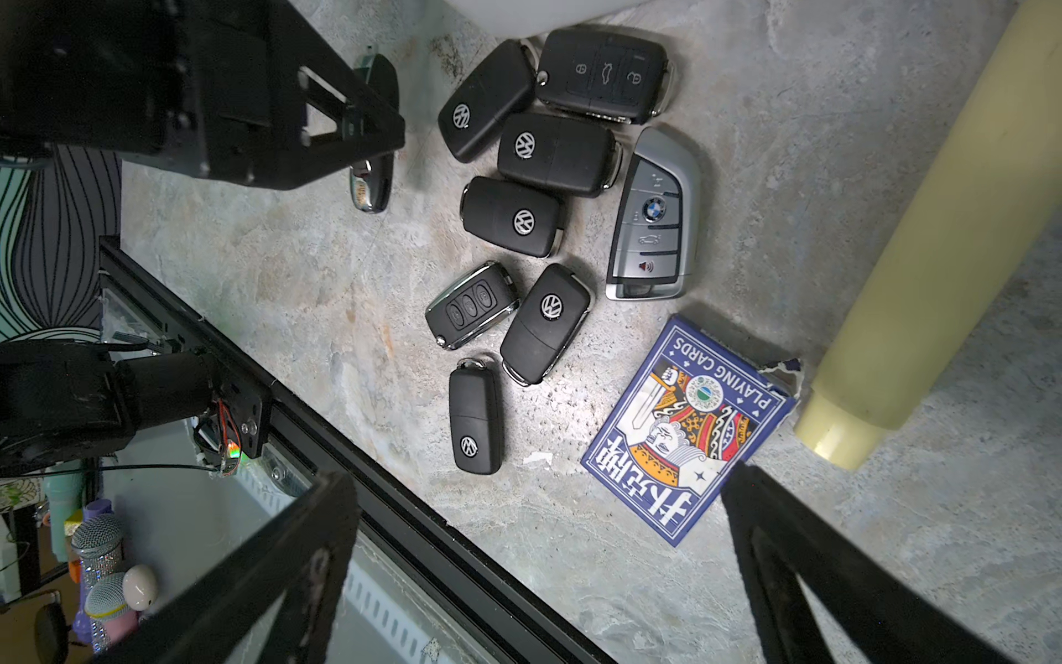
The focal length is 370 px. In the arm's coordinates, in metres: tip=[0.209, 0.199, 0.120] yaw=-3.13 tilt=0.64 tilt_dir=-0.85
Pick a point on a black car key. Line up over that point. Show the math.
Black car key: pixel (558, 302)
Spot straight below the gripper: (624, 440)
Error right in the picture: about -0.037 m
Error up in the picture: about 0.064 m
Picture right, in the arm's axes = (cos(yaw), sin(yaw)) = (cos(-3.13), sin(-3.13)) = (-1.000, -0.012)
Picture up, in the arm's axes = (-sin(yaw), cos(yaw)) = (0.012, -1.000)
Move = error right * picture right + error up * picture up = -0.037 * (-1.000, -0.012) + 0.064 * (0.012, -1.000) = (0.038, -0.064) m
Target = tip + move = (0.209, 0.199) + (0.038, -0.064) = (0.247, 0.135) m
Length of the move = sqrt(0.038^2 + (-0.064)^2) = 0.074 m
Lined up before the move (within 0.02 m)? 0.074 >= 0.02, so no
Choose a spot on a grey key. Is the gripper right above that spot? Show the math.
Grey key: pixel (636, 266)
Spot straight below the gripper: (624, 440)
Error right in the picture: about 0.004 m
Error up in the picture: about 0.080 m
Picture right, in the arm's axes = (cos(yaw), sin(yaw)) = (cos(-3.13), sin(-3.13)) = (-1.000, -0.012)
Picture up, in the arm's axes = (-sin(yaw), cos(yaw)) = (0.012, -1.000)
Move = error right * picture right + error up * picture up = 0.004 * (-1.000, -0.012) + 0.080 * (0.012, -1.000) = (-0.003, -0.080) m
Target = tip + move = (0.209, 0.199) + (-0.003, -0.080) = (0.206, 0.119) m
Length of the move = sqrt((-0.003)^2 + (-0.080)^2) = 0.080 m
Lined up (within 0.02 m)? 0.080 >= 0.02, so no
